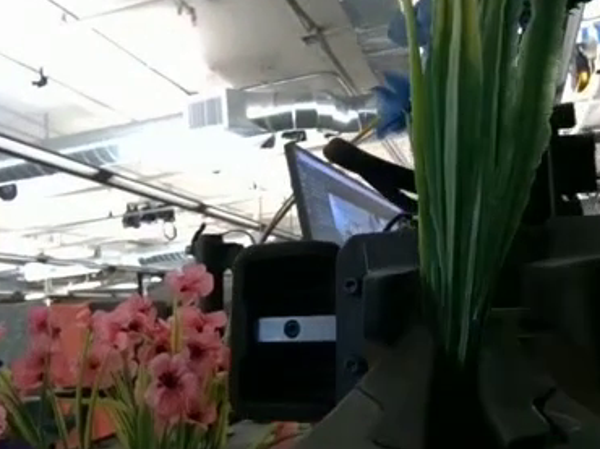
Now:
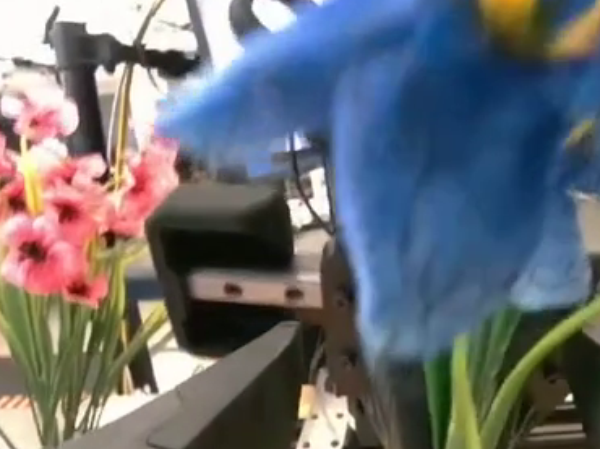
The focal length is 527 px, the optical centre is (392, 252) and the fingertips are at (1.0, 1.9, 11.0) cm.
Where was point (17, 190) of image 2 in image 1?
[163, 338]
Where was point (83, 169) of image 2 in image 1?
[210, 321]
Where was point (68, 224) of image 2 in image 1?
[196, 360]
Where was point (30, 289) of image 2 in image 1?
[161, 410]
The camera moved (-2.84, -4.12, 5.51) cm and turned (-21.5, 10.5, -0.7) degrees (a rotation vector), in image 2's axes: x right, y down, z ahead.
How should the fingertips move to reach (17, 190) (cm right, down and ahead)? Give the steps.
Same point in image 1: (163, 338)
Lens distortion: small
Corrected for the turn = (163, 338) rotated by (21.5, -10.5, 0.7) degrees = (33, 132)
Disparity in y = 132 − 190 = -58 px
Pixels from centre = 132 − 252 = -120 px
Depth = (focal length × move down − pixels from centre × move ahead) ÷ disparity = (527 × (-4.12) − (-120) × 5.51) ÷ (-58) = (-2171.24 − (-661.2)) ÷ (-58) = -1510.04 ÷ (-58) = 26.0 cm
Right of the camera ≈ -18.8 cm
Down from the camera ≈ -3.1 cm
From the fingertips = (right, down, depth) − fingertips = (-18.8, -3.1, 26.0) − (1.0, 1.9, 11.0) = (-19.8, -5.0, 15.0) cm
Is that point where the fingertips would close? no
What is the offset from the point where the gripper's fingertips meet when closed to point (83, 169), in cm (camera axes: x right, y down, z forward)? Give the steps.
Same point in image 1: (210, 321)
Lens distortion: small
Corrected for the turn = (210, 321) rotated by (21.5, -10.5, 0.7) degrees = (87, 114)
Disparity in y = 114 − 169 = -55 px
Pixels from centre = 114 − 252 = -138 px
Depth = (focal length × move down − pixels from centre × move ahead) ÷ disparity = (527 × (-4.12) − (-138) × 5.51) ÷ (-55) = (-2171.24 − (-760.38)) ÷ (-55) = -1410.86 ÷ (-55) = 25.7 cm
Right of the camera ≈ -15.3 cm
Down from the camera ≈ -4.1 cm
From the fingertips = (right, down, depth) − fingertips = (-15.3, -4.1, 25.7) − (1.0, 1.9, 11.0) = (-16.3, -6.0, 14.7) cm
Is that point where the fingertips would close? no
